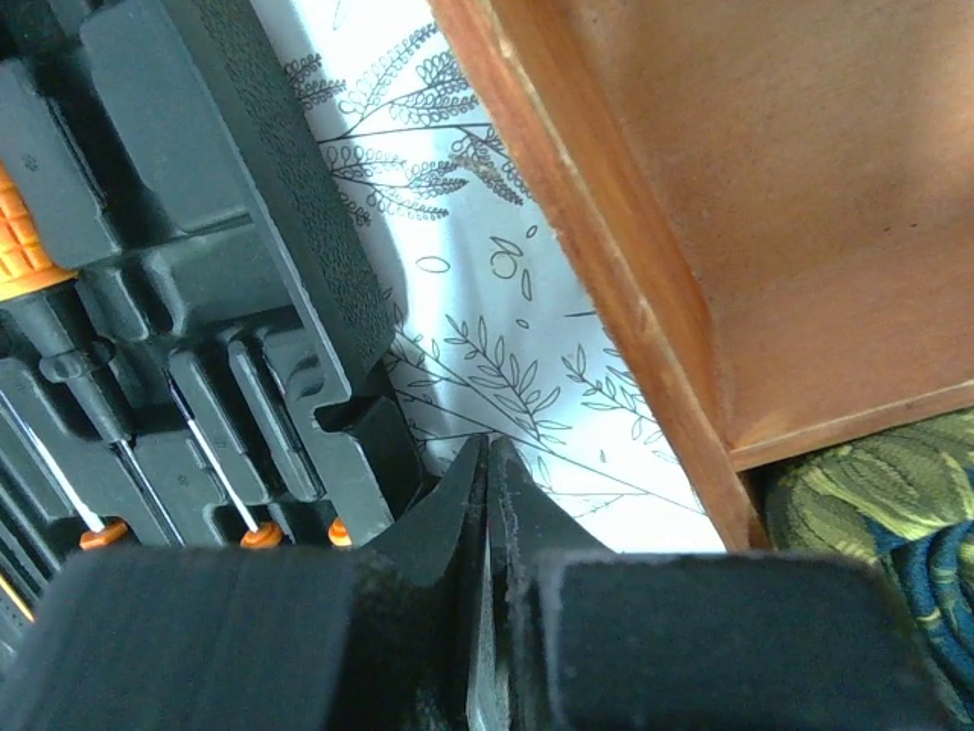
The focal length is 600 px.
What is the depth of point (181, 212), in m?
0.116
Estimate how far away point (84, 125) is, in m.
0.117
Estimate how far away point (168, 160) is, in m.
0.111
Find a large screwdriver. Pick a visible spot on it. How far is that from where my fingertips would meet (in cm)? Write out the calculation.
Where the fingertips would meet: pixel (489, 447), depth ≈ 14.9 cm
Large screwdriver: pixel (38, 293), depth ≈ 13.7 cm
Forward = object depth − fingertip depth = 13.7 − 14.9 = -1.2 cm
Right of the fingertips ≈ -10.5 cm
Down from the fingertips ≈ -3.7 cm
Distance = √(forward² + right² + down²) = √((-1.2)² + (-10.5)² + (-3.7)²) = 11.2 cm
